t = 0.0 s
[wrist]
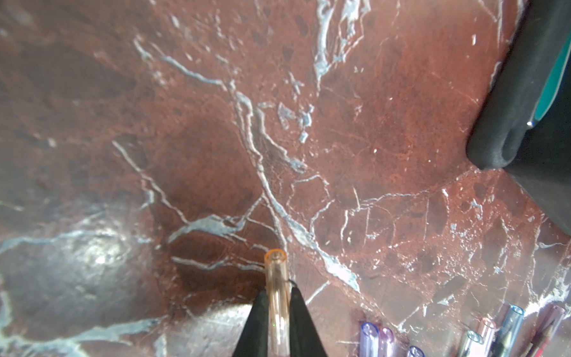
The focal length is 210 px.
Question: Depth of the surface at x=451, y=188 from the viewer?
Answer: Approx. 13.7 centimetres

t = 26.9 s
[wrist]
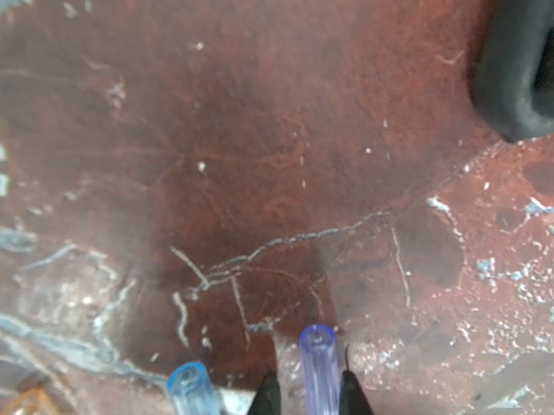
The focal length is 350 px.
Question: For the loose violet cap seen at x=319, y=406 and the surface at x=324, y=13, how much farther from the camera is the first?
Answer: Approx. 2.8 centimetres

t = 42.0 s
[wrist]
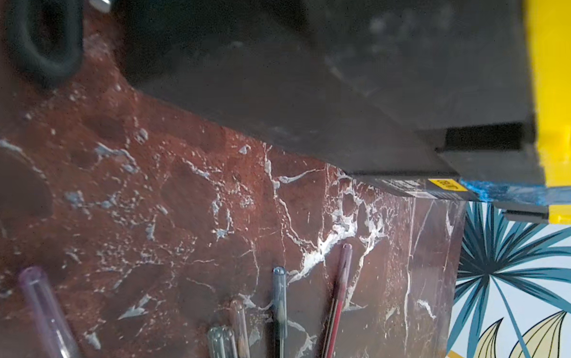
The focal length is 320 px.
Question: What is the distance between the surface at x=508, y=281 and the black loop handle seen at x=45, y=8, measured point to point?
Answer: Approx. 83.4 centimetres

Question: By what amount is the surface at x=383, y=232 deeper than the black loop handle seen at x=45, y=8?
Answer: Approx. 27.4 centimetres

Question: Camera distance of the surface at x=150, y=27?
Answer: Approx. 11.6 centimetres

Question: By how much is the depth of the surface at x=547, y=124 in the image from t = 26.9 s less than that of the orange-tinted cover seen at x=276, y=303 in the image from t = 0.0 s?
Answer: 2.4 centimetres

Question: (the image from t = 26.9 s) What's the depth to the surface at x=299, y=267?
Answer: Approx. 9.3 centimetres

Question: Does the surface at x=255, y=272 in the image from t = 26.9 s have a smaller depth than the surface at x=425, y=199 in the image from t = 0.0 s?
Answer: Yes

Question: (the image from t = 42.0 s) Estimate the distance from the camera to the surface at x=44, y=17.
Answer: Approx. 10.4 centimetres

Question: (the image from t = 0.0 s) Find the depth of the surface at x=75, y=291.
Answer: Approx. 7.1 centimetres

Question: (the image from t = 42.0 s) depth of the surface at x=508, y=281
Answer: Approx. 70.7 centimetres

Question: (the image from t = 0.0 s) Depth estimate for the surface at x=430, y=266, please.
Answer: Approx. 14.5 centimetres

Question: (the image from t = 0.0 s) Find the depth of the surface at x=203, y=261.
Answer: Approx. 8.6 centimetres

